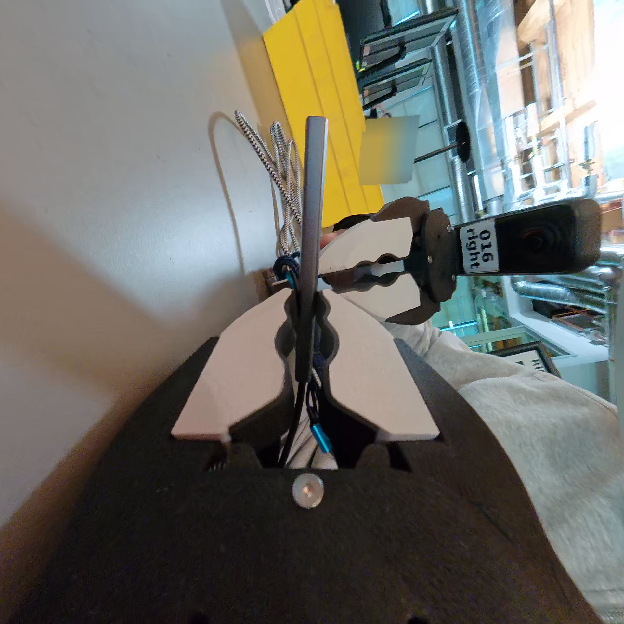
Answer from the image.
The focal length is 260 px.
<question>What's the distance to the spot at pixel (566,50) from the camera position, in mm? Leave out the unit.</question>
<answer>3093</answer>
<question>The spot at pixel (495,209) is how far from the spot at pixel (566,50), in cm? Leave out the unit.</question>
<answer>194.1</answer>
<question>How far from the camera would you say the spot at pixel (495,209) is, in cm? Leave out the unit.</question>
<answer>450.2</answer>
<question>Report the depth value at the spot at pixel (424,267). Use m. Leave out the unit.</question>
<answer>0.197</answer>
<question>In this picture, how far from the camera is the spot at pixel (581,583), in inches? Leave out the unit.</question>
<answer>8.0</answer>
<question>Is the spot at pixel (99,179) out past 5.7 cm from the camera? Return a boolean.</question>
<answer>True</answer>
